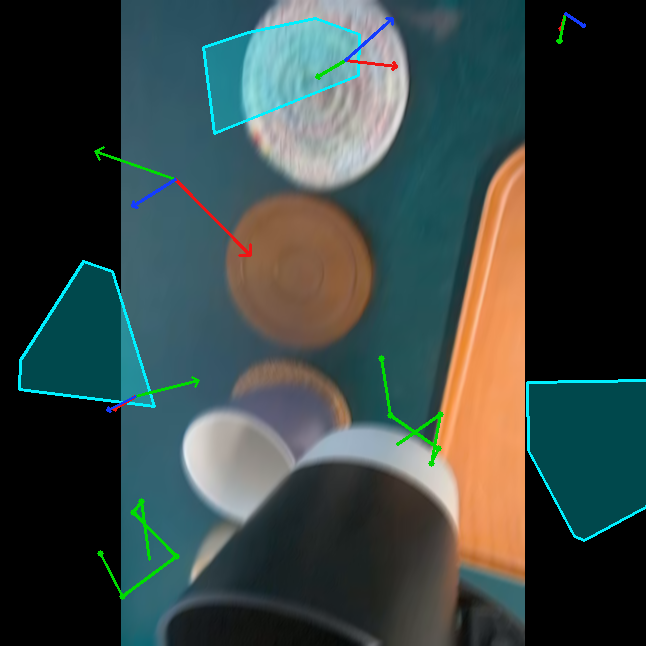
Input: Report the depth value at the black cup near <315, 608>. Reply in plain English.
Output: Along the camera's viewing axis, the black cup near <315, 608> is 114 mm out.
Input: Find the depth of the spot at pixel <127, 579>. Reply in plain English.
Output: The spot at pixel <127, 579> appears at a camera distance of 559 mm.
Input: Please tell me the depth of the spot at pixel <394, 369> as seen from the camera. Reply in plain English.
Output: In camera coordinates, the spot at pixel <394, 369> has a depth of 372 mm.
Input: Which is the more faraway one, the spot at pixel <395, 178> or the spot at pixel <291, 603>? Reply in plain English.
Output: Out of the spot at pixel <395, 178> and the spot at pixel <291, 603>, the one further from the camera is the spot at pixel <395, 178>.
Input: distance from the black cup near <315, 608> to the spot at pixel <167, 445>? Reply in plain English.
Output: The 3D distance between the black cup near <315, 608> and the spot at pixel <167, 445> comes to 394 mm.
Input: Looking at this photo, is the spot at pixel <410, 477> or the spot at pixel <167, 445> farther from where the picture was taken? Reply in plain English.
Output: Given the spot at pixel <410, 477> and the spot at pixel <167, 445>, the farther one from the lens is the spot at pixel <167, 445>.
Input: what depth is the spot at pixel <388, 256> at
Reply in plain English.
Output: The camera sees the spot at pixel <388, 256> at a depth of 357 mm.
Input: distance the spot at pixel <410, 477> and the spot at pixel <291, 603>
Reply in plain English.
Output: distance from the spot at pixel <410, 477> to the spot at pixel <291, 603> is roughly 78 mm
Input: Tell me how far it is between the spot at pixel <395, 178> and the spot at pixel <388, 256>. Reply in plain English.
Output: The straight-line distance between the spot at pixel <395, 178> and the spot at pixel <388, 256> is 49 mm.
